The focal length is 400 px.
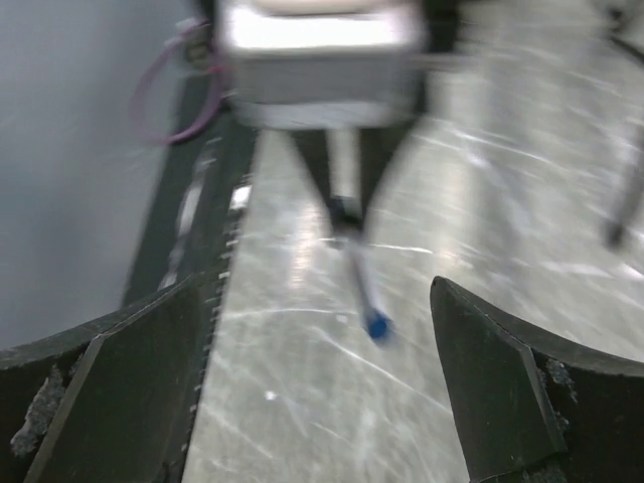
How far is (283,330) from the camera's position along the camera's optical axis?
42.0cm

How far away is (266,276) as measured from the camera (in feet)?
1.45

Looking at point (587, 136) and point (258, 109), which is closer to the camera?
point (258, 109)

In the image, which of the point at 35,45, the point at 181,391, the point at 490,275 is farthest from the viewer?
the point at 35,45

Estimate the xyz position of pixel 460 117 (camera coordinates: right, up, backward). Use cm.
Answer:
(15.5, 14.5, -46.8)

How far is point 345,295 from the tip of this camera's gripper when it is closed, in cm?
27.7

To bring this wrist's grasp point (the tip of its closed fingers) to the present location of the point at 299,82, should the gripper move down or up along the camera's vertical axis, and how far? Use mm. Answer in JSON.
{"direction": "up", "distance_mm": 54}

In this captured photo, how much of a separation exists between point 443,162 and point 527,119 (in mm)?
112

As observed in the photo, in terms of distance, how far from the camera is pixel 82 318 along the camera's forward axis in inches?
17.73

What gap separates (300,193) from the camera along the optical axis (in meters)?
0.47

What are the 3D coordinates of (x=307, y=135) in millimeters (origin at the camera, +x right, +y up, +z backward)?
(-9, 42, -160)

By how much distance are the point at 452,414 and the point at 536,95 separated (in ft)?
1.56

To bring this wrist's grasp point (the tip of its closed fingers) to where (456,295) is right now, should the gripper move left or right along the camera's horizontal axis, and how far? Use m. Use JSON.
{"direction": "right", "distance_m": 0.045}

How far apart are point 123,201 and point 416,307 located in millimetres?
374

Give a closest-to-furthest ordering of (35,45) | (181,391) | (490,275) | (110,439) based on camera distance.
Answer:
1. (110,439)
2. (181,391)
3. (490,275)
4. (35,45)

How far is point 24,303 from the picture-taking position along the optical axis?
0.47 m

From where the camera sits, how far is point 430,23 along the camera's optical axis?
0.13m

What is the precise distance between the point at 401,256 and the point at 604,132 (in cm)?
26.9

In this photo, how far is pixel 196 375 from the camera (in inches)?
4.88

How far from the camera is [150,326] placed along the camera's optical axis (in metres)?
0.10

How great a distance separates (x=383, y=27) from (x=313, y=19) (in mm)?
16

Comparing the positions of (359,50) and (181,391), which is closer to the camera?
(359,50)

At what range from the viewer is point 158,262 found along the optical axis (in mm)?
458

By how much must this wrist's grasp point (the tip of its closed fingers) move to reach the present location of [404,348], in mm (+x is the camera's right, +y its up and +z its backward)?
(80, -92, -250)

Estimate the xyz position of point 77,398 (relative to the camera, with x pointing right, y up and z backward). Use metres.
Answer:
(-0.045, -0.029, -0.070)

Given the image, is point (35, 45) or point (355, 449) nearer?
point (355, 449)

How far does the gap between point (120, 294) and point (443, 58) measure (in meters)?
0.44
